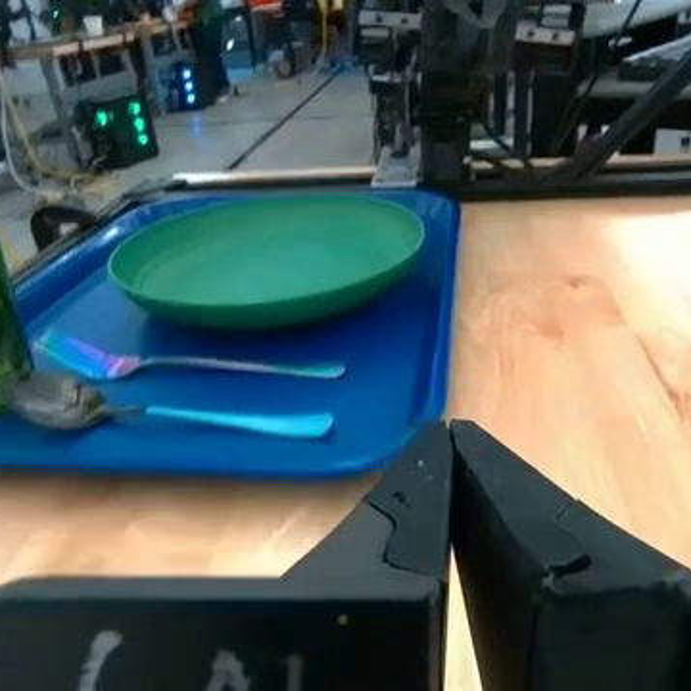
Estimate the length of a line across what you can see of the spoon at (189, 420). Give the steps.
Actual size ≈ 18.5 cm
Edge pixels: (2, 393), (302, 437)
Apparent size = √((302 − 2)² + (437 − 393)²) = 303 px
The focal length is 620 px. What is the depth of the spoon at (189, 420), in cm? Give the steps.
Distance from the camera = focal length × actual size / apparent size = 620 × 18.5 / 303 = 37.9 cm
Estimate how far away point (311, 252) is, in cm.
57.0
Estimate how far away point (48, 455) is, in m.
0.325
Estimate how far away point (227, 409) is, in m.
0.378
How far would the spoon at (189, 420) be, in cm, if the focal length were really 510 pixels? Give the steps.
Distance from the camera = focal length × actual size / apparent size = 510 × 18.5 / 303 = 31.1 cm
